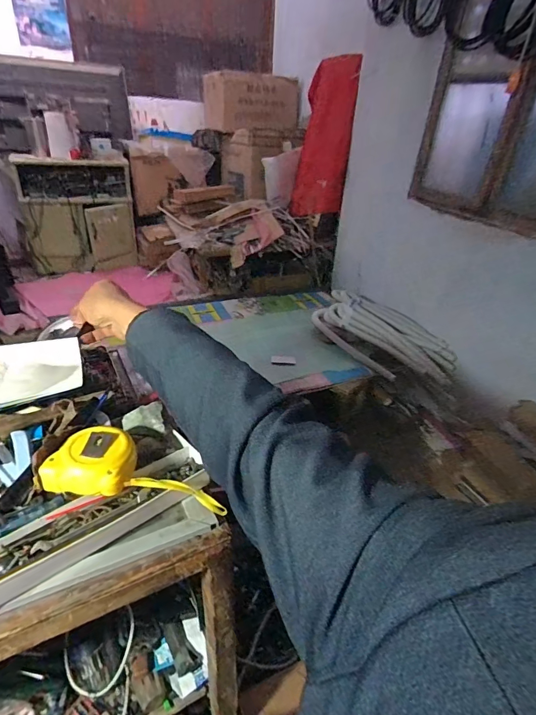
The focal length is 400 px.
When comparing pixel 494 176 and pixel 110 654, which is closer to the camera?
pixel 110 654

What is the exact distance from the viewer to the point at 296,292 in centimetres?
220.4

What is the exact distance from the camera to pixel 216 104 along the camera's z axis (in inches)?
92.30

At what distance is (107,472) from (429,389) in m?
1.574

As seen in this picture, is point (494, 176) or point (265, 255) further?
point (265, 255)

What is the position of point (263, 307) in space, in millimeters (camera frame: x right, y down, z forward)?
(-22, -259, 2091)

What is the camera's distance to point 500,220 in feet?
4.750

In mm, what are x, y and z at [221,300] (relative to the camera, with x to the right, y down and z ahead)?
(-245, -300, 2106)

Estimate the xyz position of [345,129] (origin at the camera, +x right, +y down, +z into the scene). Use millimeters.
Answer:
(379, -1111, 1962)

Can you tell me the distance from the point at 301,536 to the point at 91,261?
2464mm

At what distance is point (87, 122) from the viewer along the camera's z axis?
7.406 feet

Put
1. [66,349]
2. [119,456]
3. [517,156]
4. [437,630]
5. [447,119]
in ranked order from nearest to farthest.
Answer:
1. [437,630]
2. [119,456]
3. [66,349]
4. [517,156]
5. [447,119]

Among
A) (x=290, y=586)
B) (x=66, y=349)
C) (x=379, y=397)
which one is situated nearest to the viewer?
(x=290, y=586)

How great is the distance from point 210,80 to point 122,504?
2.508 meters

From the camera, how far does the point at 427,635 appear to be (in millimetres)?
186

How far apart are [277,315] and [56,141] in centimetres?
159.8

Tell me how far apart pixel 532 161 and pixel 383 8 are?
3.107ft

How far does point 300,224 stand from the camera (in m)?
2.242

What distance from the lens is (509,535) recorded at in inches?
7.62

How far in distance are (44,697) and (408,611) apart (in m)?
0.665

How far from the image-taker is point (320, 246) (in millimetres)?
2255

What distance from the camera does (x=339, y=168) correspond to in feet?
6.727

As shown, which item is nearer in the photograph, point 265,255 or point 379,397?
point 379,397
